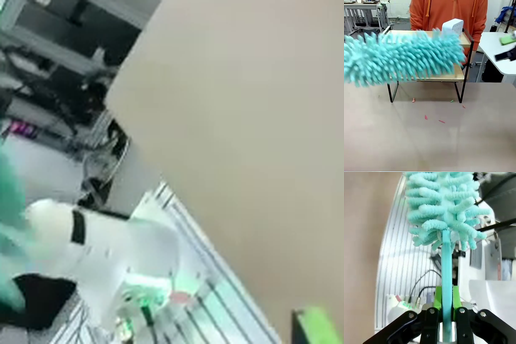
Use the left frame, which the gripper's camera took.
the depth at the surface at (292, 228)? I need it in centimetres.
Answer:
Roughly 63.7 centimetres from the viewpoint.
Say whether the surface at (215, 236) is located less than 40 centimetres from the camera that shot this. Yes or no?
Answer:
No
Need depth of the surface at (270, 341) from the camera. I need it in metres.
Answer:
Around 0.775 metres.
